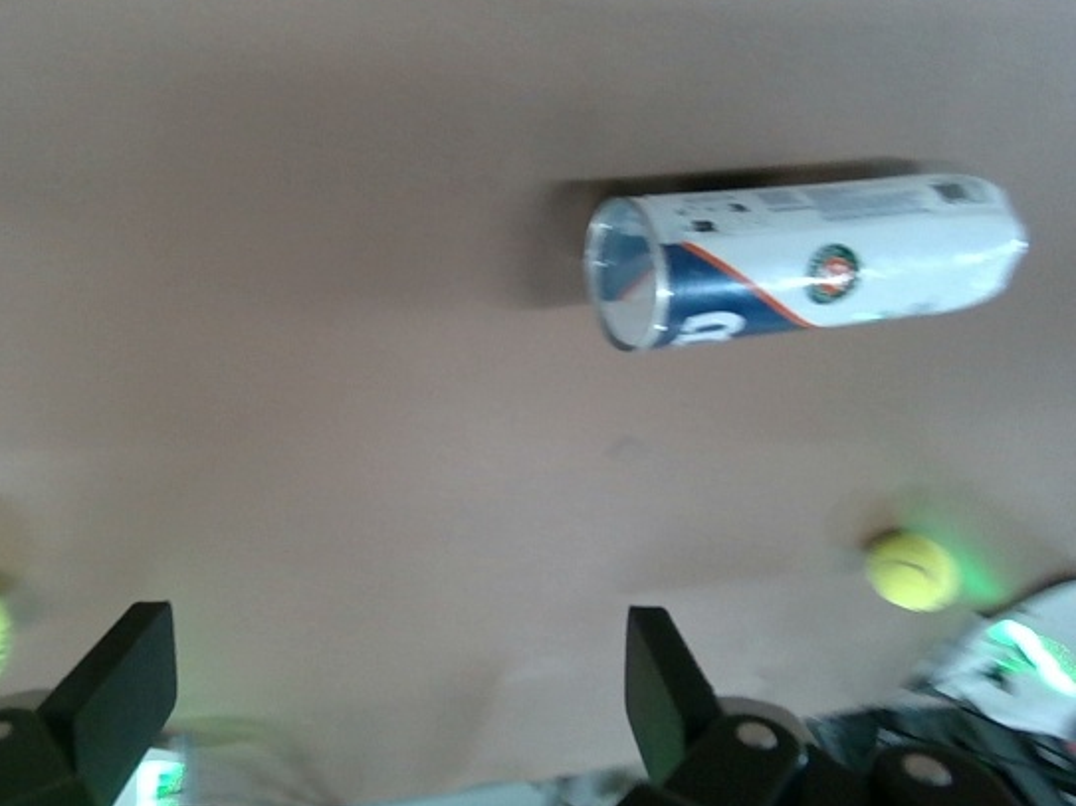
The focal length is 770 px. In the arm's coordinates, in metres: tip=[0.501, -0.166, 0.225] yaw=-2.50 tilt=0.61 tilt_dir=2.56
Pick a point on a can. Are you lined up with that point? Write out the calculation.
Can: pixel (734, 262)
Going straight down, the gripper lands at: (299, 192)
Offset right in the image ≈ 0.187 m
Offset up in the image ≈ -0.031 m
Image right, in the arm's axes = (cos(yaw), sin(yaw)) = (cos(-2.50), sin(-2.50)) = (-0.801, -0.598)
Image up, in the arm's axes = (-sin(yaw), cos(yaw)) = (0.598, -0.801)
Move = offset right · image right + offset up · image up = 0.187 · (-0.801, -0.598) + (-0.031) · (0.598, -0.801) = (-0.168, -0.087) m
Goal = tip + move = (0.501, -0.166) + (-0.168, -0.087) = (0.333, -0.253) m
Distance to move = √((-0.168)² + (-0.087)²) = 0.189 m
Lined up (within 0.02 m)? 0.189 ≥ 0.02, so no
